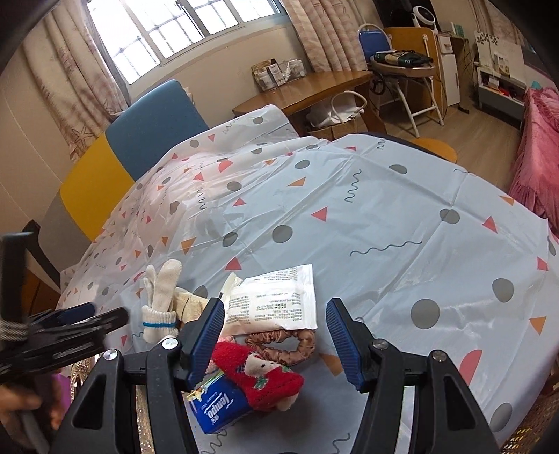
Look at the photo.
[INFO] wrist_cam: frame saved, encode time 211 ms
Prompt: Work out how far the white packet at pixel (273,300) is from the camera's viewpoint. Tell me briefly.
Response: The white packet at pixel (273,300) sits about 217 mm away.

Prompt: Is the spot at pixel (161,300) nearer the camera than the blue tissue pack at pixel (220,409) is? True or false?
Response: false

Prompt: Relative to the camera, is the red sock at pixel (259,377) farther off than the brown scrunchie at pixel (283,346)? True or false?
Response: false

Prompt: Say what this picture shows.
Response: A black gripper is held over a bed where socks and other small items lie in a pile on a patterned cover.

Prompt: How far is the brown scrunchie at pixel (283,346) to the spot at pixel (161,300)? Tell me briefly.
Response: About 174 mm, straight-line.

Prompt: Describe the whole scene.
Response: A bed with a pale cover patterned with triangles, dots and squiggles fills most of the view, with a small pile of socks and packets near a black gripper. Another gripper and part of a hand are at the left edge. Behind the bed are a window with patterned curtains, a wooden surface with things on it, and a wooden floor.

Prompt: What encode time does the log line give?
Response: The log line gives an encode time of 211 ms.

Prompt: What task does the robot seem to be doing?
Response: It seems to be picking up or sorting small items left on a bed.

